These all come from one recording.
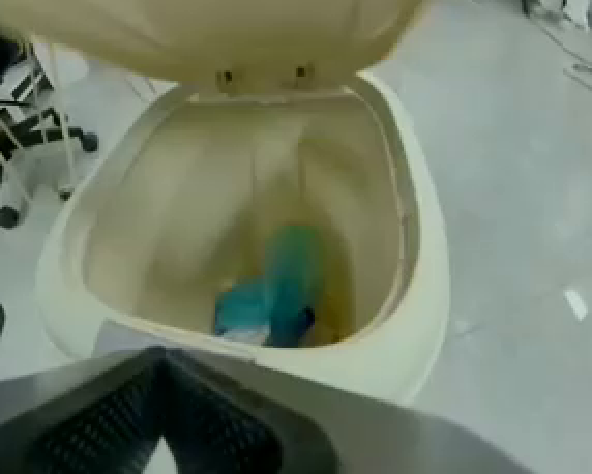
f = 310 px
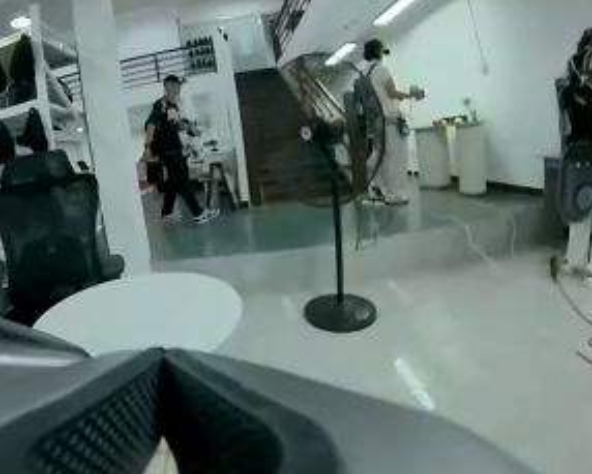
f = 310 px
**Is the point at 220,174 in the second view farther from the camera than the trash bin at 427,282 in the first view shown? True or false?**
true

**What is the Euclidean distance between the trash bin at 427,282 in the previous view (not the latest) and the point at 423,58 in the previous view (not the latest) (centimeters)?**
134.0

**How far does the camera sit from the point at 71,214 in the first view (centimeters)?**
16.0

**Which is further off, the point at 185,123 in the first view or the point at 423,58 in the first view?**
point at 423,58 in the first view

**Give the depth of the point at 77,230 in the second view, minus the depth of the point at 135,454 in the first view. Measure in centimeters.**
102.8

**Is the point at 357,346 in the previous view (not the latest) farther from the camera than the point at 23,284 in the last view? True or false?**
false

